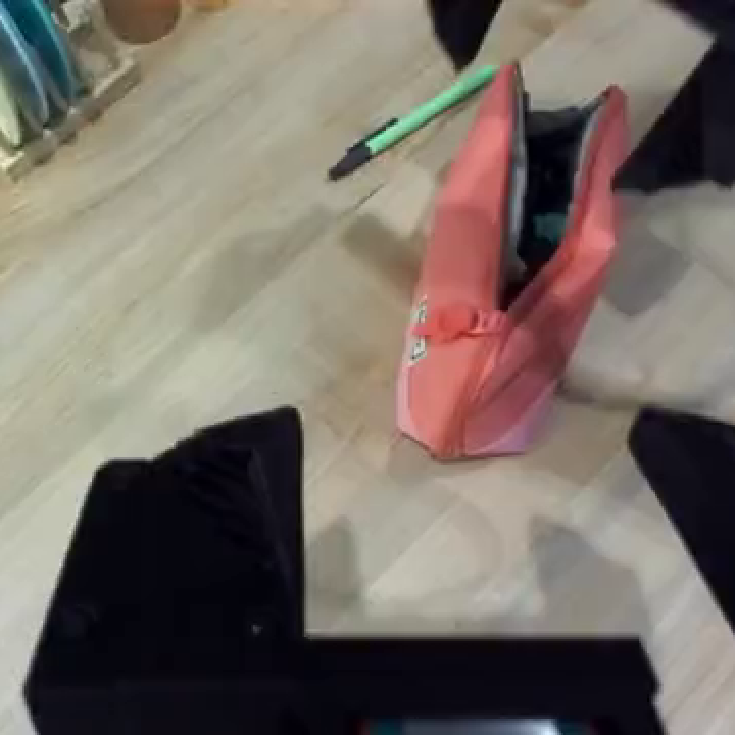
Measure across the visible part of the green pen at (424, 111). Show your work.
Actual size ≈ 14.3 cm
Edge pixels: (328, 173), (497, 66)
Apparent size = √((497 - 328)² + (173 - 66)²) = 200 px
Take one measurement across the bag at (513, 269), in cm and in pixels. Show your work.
Actual size ≈ 9.6 cm
Edge pixels: (427, 250), (600, 289)
Apparent size = √((600 - 427)² + (289 - 250)²) = 177 px
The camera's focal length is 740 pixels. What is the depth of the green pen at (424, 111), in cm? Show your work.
Distance from the camera = focal length × actual size / apparent size = 740 × 14.3 / 200 = 52.9 cm
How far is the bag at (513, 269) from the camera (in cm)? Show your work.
Distance from the camera = focal length × actual size / apparent size = 740 × 9.6 / 177 = 40.1 cm
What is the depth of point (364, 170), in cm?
51.2
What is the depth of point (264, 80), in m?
0.553
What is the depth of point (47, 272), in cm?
51.2
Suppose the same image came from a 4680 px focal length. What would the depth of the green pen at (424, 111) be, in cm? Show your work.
Distance from the camera = focal length × actual size / apparent size = 4680 × 14.3 / 200 = 334.6 cm
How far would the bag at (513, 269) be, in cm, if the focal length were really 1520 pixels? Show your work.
Distance from the camera = focal length × actual size / apparent size = 1520 × 9.6 / 177 = 82.4 cm
